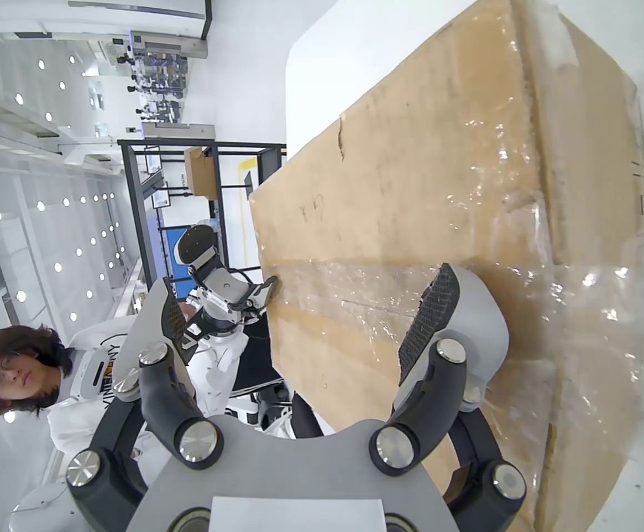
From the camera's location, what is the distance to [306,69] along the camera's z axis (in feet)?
1.520

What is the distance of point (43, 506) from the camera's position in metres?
0.355

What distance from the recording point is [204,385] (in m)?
0.443

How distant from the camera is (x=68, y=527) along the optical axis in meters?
0.351

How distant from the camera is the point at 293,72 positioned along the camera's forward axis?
1.651 feet

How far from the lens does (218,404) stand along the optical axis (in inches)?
19.18
